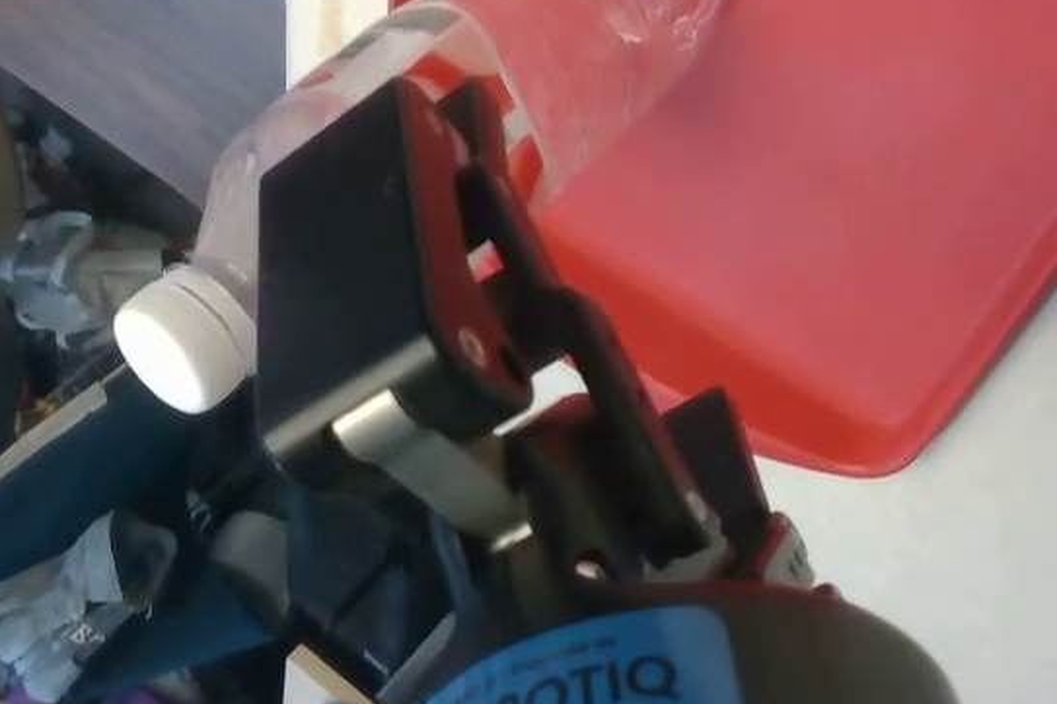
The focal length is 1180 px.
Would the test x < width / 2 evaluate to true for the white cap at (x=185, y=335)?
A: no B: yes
B

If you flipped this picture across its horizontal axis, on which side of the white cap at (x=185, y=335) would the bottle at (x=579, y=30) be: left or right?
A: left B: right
B

